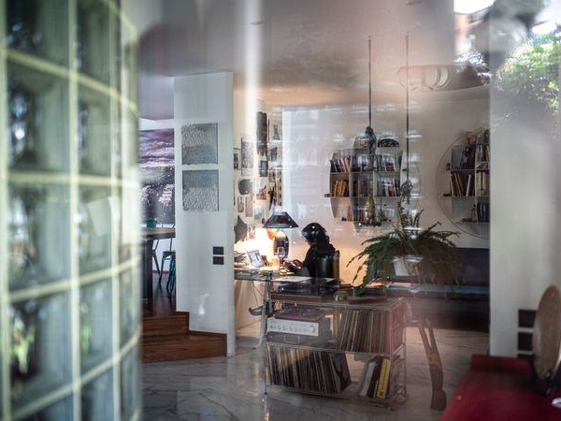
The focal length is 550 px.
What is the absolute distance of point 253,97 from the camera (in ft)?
12.1

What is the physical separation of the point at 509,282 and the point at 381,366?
2.56ft

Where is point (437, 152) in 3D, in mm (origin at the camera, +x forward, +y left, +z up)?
(2579, -738, 275)

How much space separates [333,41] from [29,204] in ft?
8.46

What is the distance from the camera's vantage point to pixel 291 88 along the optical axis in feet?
10.8

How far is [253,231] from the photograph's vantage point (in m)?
3.40

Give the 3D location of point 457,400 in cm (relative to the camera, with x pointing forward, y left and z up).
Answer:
(236, -76, -82)

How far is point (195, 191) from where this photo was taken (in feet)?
12.5

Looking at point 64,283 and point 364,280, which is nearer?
point 64,283

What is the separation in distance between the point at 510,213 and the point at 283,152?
122 cm

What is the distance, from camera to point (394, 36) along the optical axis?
2.95m

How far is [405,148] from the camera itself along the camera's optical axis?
8.70 ft

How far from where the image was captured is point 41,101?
958mm

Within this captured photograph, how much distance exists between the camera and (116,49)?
1.20 metres

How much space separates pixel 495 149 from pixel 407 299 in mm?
849

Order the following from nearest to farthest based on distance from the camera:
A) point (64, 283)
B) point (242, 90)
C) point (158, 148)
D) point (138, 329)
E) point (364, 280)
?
point (64, 283) < point (138, 329) < point (364, 280) < point (158, 148) < point (242, 90)

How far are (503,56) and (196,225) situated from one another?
7.33 feet

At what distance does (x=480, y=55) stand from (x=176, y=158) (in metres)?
1.89

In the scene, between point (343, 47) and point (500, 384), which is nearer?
point (500, 384)

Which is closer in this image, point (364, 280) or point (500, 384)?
point (500, 384)

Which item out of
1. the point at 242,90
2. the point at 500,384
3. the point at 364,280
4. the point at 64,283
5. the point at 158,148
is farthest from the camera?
the point at 242,90

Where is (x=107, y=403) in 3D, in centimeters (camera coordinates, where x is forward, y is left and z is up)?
(119, 37, -42)

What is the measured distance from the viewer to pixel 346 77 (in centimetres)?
302
